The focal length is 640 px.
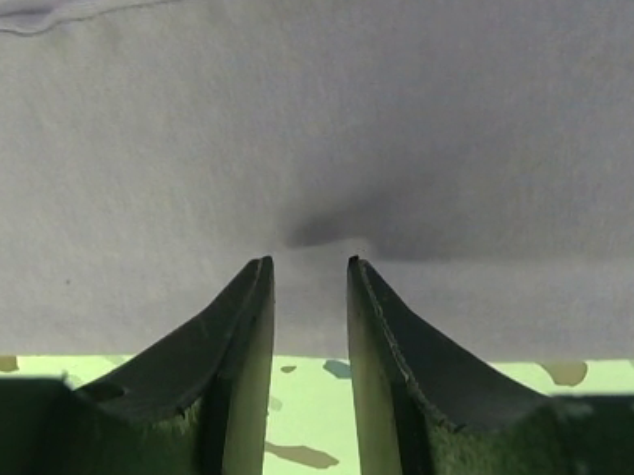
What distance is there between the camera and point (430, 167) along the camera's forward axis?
5.58 inches

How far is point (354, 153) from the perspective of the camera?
0.14 m

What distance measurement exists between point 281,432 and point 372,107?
5.09 inches

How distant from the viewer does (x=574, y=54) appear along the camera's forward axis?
0.391ft

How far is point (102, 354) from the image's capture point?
0.687ft

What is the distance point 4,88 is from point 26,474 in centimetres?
13.5

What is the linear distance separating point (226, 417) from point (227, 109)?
3.15 inches

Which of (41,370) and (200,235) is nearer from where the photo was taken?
(200,235)

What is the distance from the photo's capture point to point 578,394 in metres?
0.03

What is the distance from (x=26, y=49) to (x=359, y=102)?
0.246 ft

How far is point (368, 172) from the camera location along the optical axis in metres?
0.14

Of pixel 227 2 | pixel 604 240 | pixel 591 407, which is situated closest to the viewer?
pixel 591 407

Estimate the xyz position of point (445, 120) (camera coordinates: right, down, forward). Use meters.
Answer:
(0.027, -0.025, 0.133)

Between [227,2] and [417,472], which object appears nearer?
[417,472]

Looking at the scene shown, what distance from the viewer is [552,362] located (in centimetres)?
17.6

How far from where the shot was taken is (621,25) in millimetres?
114

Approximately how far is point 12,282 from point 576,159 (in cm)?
16.2

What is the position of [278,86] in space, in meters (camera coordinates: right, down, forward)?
(-0.008, -0.032, 0.134)

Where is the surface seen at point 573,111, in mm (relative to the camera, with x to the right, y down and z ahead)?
(52, -26, 127)

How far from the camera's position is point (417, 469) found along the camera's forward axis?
0.06 meters

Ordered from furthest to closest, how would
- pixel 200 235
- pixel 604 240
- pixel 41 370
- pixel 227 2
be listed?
pixel 41 370 → pixel 200 235 → pixel 604 240 → pixel 227 2

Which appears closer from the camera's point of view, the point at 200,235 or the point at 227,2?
the point at 227,2
